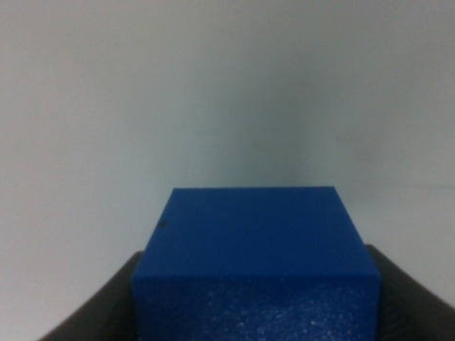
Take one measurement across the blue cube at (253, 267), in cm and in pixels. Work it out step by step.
True span ≈ 5.3 cm
Edges: (137, 267), (375, 267)
Span in the image = 375 - 137 = 238 px
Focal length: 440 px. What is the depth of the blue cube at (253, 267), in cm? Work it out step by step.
Depth = focal length · true span / span in the image = 440 · 5.3 / 238 = 9.8 cm
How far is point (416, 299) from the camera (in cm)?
8.7
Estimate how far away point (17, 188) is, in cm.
15.1
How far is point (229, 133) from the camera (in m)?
0.15
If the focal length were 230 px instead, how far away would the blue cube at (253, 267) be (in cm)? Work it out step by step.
Depth = focal length · true span / span in the image = 230 · 5.3 / 238 = 5.1 cm
